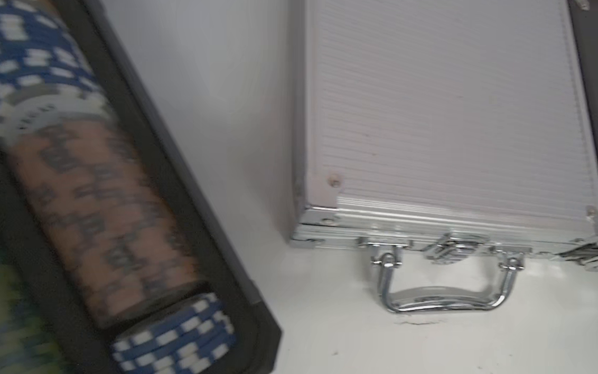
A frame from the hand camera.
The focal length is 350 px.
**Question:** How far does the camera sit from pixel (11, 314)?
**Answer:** 0.125 m.

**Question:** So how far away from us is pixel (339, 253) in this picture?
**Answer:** 0.223 m.

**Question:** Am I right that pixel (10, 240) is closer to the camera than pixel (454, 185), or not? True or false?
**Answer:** True.

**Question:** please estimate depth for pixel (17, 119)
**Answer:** 0.145 m.

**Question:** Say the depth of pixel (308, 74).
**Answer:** 0.182 m.

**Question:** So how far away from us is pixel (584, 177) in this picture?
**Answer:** 0.209 m.

